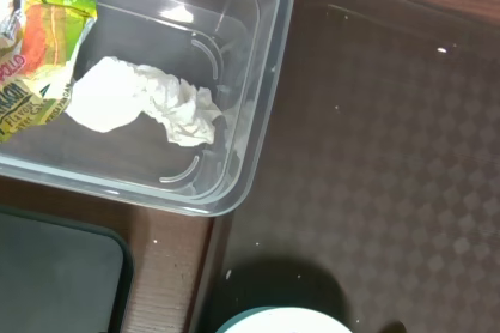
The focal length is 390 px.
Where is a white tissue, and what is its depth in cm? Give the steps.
Pixel: (120, 90)
Edges: (74, 87), (214, 120)
Apparent span = sqrt((214 - 74)**2 + (120 - 87)**2) = 144 px
Physical span ~ 8.7 cm
Distance from the camera = focal length * physical span / apparent span = 390 * 8.7 / 144 = 23.6 cm
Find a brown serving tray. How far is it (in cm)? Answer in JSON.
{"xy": [402, 222], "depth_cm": 29.5}
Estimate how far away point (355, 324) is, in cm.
29.3
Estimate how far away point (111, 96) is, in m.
0.239
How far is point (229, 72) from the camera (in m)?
0.274
